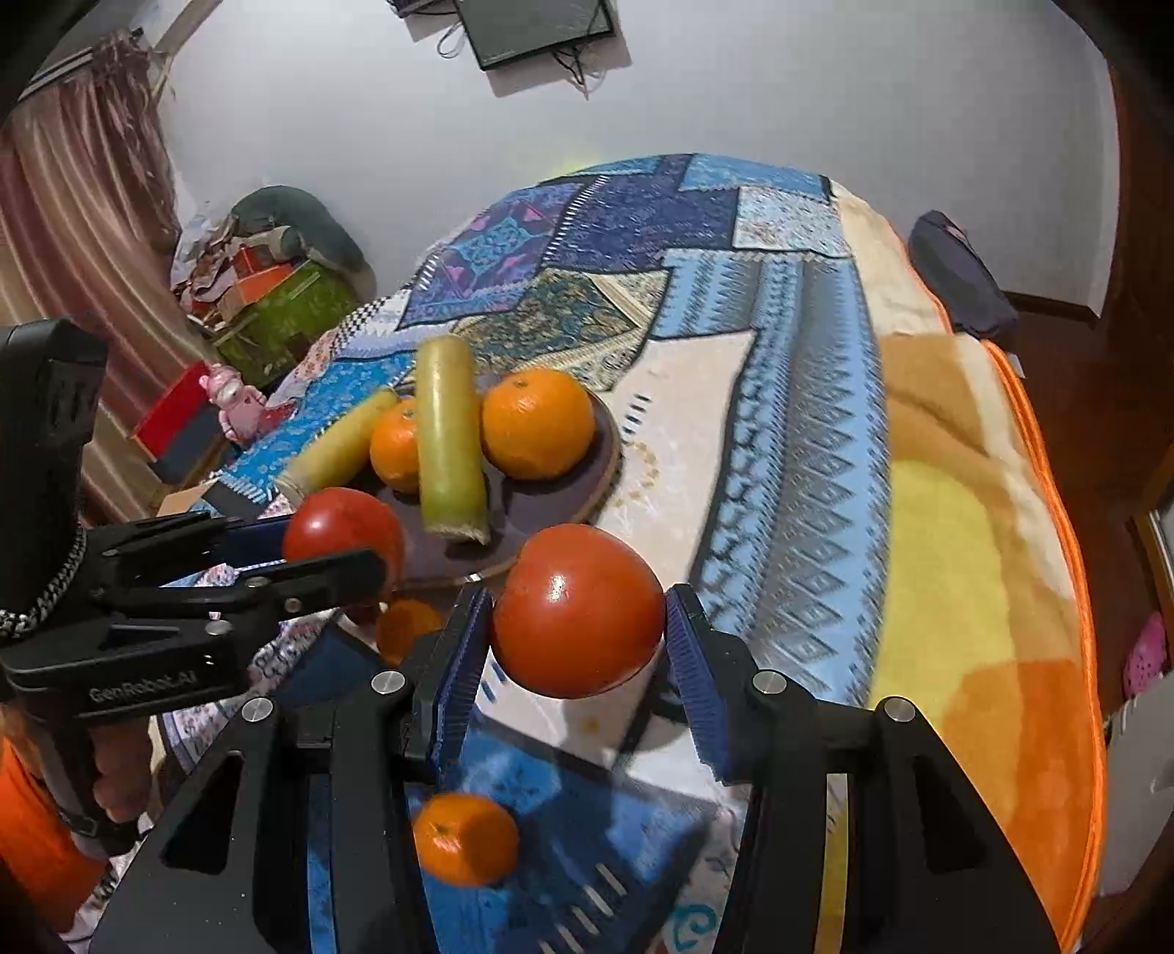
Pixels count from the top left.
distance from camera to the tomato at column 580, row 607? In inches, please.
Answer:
Approximately 4 in.
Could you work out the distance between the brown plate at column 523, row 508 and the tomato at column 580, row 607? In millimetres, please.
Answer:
Approximately 155 mm.
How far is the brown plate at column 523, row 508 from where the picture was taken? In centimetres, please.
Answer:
Approximately 25 cm.
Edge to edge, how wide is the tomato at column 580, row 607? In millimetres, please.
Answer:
Approximately 40 mm.
